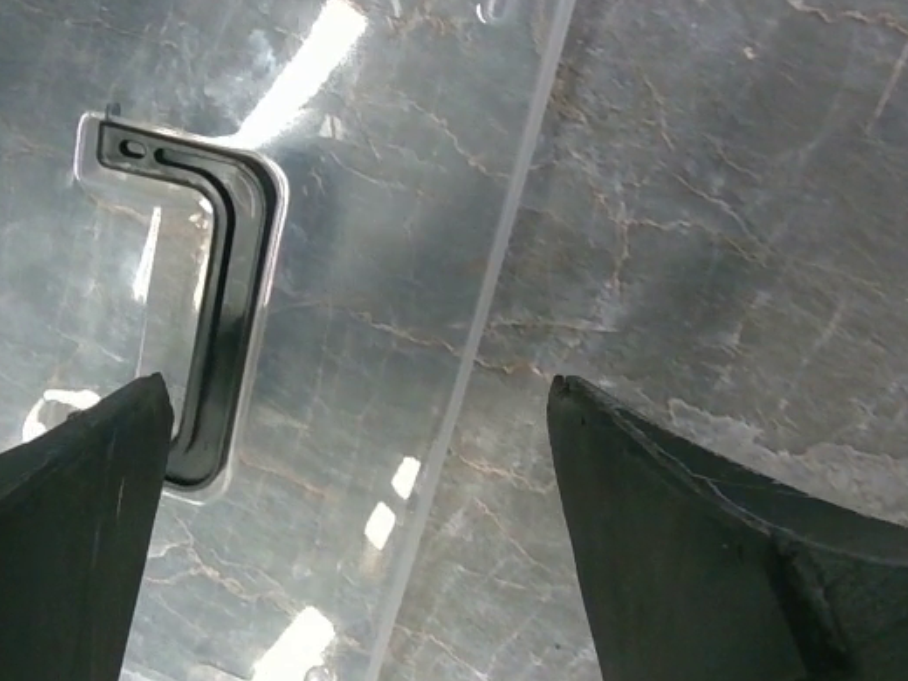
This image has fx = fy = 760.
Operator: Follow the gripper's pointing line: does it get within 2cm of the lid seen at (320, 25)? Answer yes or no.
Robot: no
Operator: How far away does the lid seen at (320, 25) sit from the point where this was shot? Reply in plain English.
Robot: The camera depth at the lid seen at (320, 25) is 16.3cm.
